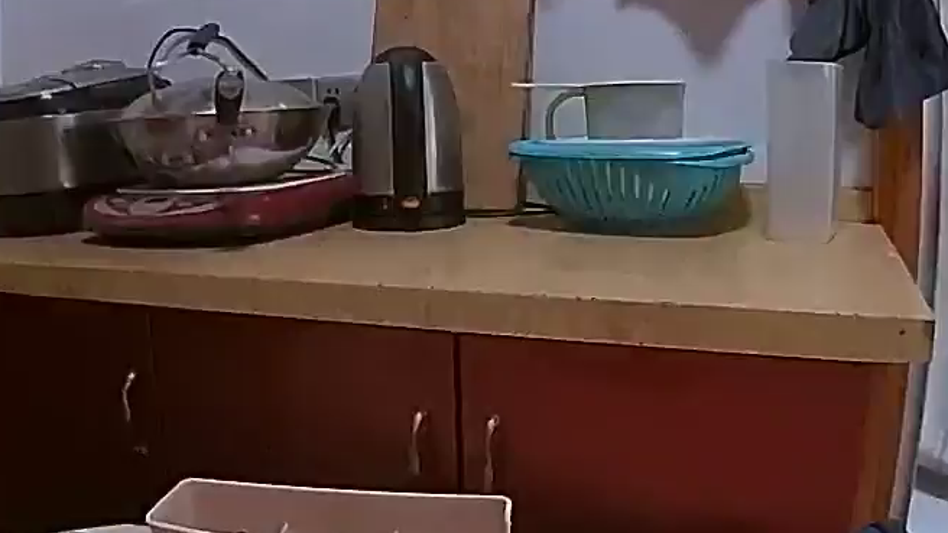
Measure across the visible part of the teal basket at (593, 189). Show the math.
Physical size ≈ 25.2 cm
Edge pixels: (531, 185), (739, 189)
Apparent size = √((739 − 531)² + (189 − 185)²) = 208 px
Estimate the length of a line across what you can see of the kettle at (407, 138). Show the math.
Physical size ≈ 13.5 cm
Edge pixels: (353, 138), (460, 138)
Apparent size = 460 − 353 = 107 px
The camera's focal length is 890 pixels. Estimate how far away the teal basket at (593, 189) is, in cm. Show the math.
Distance from the camera = focal length × physical size / apparent size = 890 × 25.2 / 208 = 107.8 cm
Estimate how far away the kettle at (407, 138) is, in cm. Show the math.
Distance from the camera = focal length × physical size / apparent size = 890 × 13.5 / 107 = 112.3 cm
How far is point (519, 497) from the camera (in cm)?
79.2
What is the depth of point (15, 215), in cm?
116.7
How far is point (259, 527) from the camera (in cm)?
46.8
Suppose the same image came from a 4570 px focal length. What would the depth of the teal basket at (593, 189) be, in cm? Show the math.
Distance from the camera = focal length × physical size / apparent size = 4570 × 25.2 / 208 = 553.7 cm
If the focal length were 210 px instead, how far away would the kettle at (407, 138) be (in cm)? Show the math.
Distance from the camera = focal length × physical size / apparent size = 210 × 13.5 / 107 = 26.5 cm
